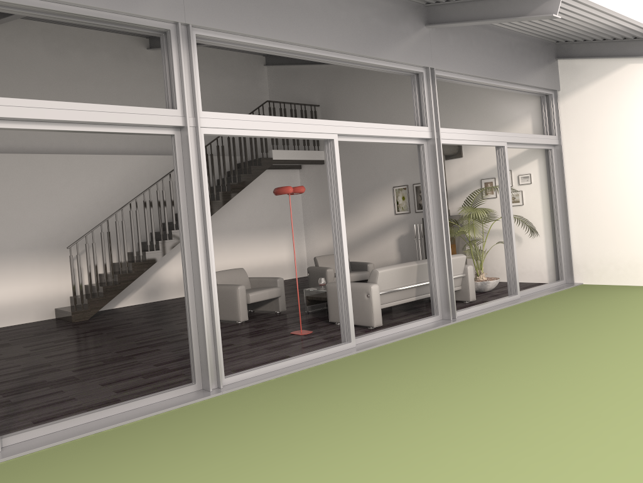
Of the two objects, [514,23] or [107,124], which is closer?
[107,124]

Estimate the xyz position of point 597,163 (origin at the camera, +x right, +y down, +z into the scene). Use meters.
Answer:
(4.20, -0.85, 8.46)

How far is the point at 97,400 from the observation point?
15.4 ft

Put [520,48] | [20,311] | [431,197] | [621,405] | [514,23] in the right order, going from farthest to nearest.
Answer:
1. [20,311]
2. [520,48]
3. [514,23]
4. [431,197]
5. [621,405]

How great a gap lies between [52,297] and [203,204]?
22.6 feet

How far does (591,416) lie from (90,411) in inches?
136

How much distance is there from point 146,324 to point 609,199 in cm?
725

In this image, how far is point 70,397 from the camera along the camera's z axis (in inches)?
190

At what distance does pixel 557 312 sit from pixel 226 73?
1013cm

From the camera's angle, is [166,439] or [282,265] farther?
[282,265]

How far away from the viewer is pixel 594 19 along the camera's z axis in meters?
6.79

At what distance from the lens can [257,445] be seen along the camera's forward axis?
11.2ft

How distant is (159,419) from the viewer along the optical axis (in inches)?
160

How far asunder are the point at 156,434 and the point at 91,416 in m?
0.66

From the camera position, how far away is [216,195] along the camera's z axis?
37.5 ft

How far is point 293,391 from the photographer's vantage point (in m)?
4.46

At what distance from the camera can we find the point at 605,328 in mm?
5672

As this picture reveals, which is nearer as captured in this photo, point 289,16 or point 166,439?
point 166,439

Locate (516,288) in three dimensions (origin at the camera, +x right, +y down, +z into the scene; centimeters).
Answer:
(273, 96, 779)

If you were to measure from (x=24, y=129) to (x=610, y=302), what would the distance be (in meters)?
6.78

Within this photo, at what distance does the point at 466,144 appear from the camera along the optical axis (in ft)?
23.6

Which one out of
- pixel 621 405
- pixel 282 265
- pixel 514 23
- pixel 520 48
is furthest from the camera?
pixel 282 265

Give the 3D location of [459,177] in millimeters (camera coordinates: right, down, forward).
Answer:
(2568, -786, 10369)
